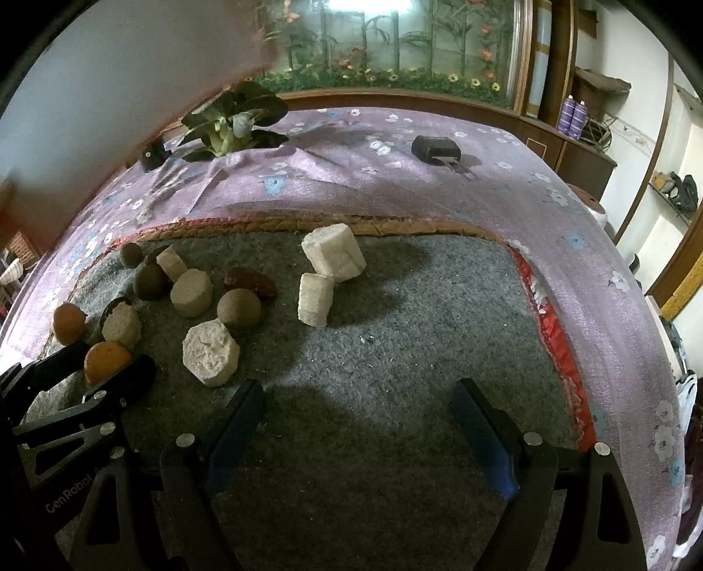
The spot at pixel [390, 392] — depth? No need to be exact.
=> Roughly 12 centimeters
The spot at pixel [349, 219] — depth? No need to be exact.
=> Roughly 18 centimeters
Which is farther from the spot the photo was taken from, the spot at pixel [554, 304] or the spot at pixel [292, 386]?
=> The spot at pixel [554, 304]
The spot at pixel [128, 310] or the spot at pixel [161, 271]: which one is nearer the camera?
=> The spot at pixel [128, 310]
